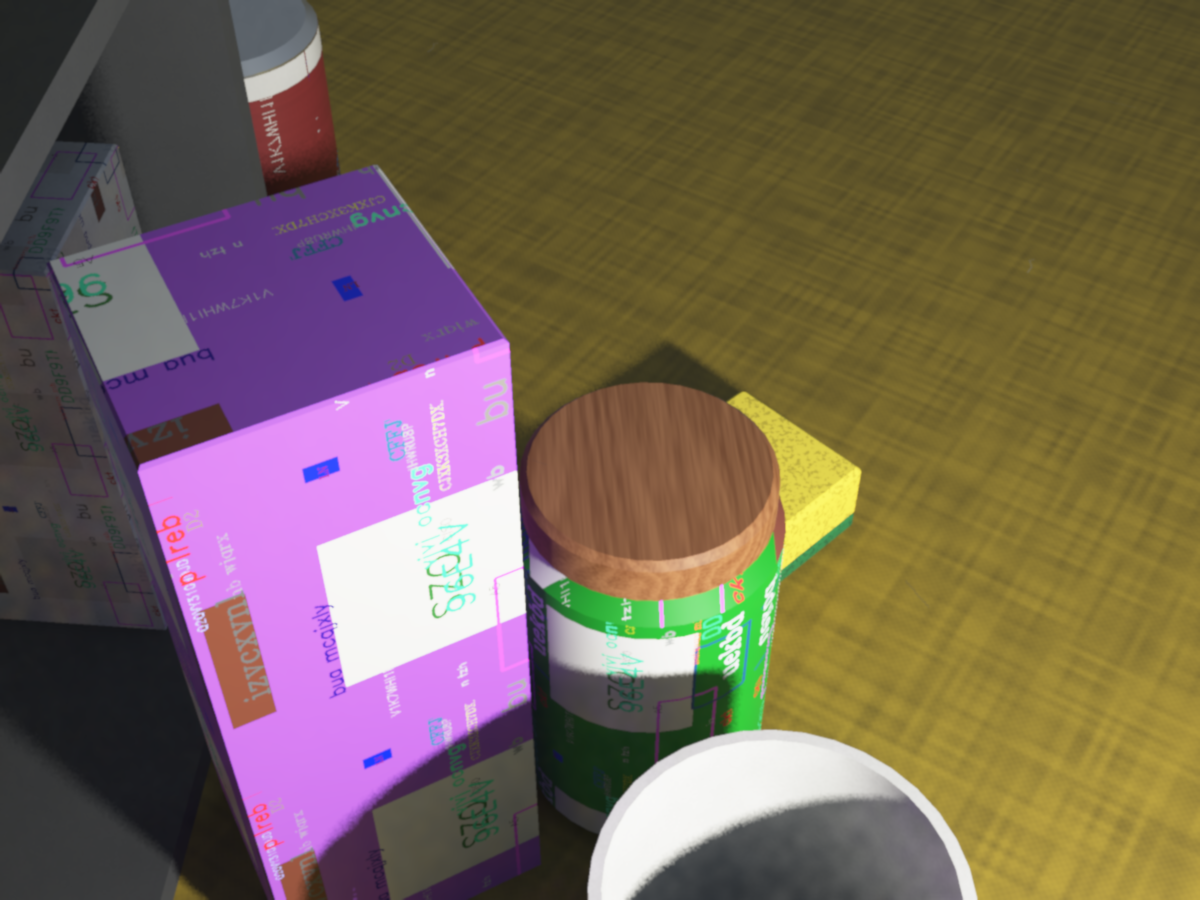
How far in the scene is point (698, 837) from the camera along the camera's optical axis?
0.388 m

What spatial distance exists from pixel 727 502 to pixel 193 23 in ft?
0.749

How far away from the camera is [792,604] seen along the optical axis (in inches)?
20.69

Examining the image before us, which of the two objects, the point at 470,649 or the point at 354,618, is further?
the point at 470,649

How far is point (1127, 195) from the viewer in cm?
69.1

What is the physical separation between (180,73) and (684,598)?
0.239 metres

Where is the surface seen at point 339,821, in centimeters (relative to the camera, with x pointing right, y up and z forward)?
(-6.7, -9.5, 38.8)

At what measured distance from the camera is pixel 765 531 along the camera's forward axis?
383 mm

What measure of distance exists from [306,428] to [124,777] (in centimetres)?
21.9

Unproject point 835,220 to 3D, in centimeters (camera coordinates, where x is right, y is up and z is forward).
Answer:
(10.5, 10.3, 67.8)

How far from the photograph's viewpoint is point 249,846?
1.423 ft

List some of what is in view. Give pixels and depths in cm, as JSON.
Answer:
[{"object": "jar", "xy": [644, 584], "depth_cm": 37.2}]

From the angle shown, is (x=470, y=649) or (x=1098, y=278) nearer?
(x=470, y=649)

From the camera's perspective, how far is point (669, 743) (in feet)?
1.371

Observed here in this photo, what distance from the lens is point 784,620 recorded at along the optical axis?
0.521m

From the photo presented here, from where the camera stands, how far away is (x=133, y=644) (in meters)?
0.501

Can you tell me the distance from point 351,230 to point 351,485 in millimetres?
59

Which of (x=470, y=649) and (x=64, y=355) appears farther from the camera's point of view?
(x=64, y=355)
